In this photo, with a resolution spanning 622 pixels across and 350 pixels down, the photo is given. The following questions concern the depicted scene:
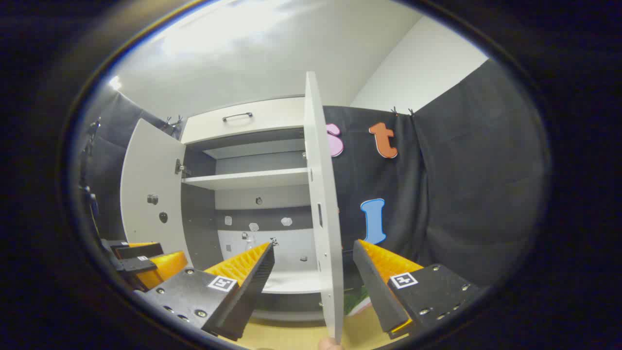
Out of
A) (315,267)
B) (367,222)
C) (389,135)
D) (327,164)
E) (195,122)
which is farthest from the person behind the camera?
(389,135)

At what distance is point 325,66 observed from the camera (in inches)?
55.85

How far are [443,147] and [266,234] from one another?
1.16 m

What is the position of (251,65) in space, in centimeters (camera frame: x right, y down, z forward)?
(-68.0, -144.5, 122.0)

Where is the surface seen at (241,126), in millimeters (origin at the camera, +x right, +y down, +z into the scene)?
(-228, -190, 443)

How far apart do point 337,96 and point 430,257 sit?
2481mm

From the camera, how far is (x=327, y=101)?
2.19 meters

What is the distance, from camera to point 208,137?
16.99 inches

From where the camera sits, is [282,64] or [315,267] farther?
[282,64]

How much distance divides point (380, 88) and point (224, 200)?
1960mm

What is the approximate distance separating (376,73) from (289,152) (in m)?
1.78

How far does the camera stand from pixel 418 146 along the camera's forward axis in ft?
2.93

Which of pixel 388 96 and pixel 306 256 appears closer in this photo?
pixel 306 256

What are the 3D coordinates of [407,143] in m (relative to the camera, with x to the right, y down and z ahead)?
(0.660, -0.275, 0.901)

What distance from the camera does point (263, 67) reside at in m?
1.30

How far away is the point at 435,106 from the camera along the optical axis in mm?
701

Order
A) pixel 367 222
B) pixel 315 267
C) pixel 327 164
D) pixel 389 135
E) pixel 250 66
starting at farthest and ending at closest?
pixel 250 66 > pixel 389 135 > pixel 367 222 > pixel 315 267 > pixel 327 164

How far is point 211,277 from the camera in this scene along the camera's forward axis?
0.211ft

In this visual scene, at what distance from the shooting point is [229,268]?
88 mm

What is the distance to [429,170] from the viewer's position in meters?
0.82

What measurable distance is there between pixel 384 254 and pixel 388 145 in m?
0.94

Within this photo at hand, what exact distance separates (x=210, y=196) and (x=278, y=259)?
47.2cm
